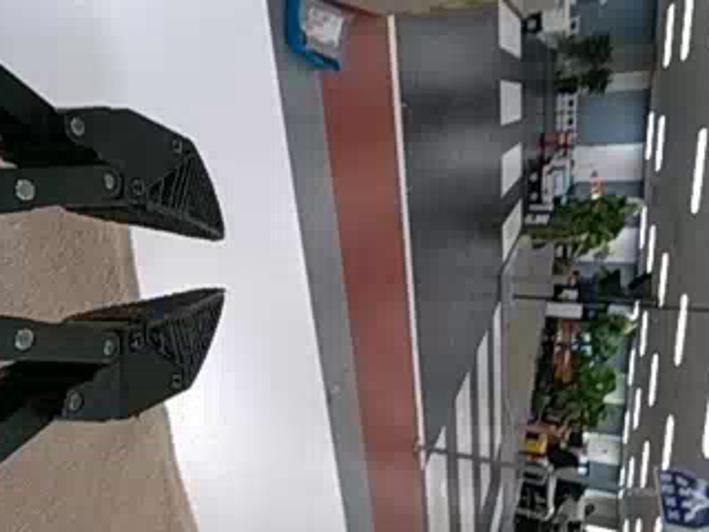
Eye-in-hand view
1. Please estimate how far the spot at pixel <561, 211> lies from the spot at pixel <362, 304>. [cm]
741.9 cm
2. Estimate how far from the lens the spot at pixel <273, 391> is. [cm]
46.1 cm
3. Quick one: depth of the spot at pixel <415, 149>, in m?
3.314 m
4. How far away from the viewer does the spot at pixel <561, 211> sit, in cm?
889.0 cm
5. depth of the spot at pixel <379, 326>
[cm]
292.8 cm
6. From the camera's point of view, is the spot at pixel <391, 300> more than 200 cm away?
yes
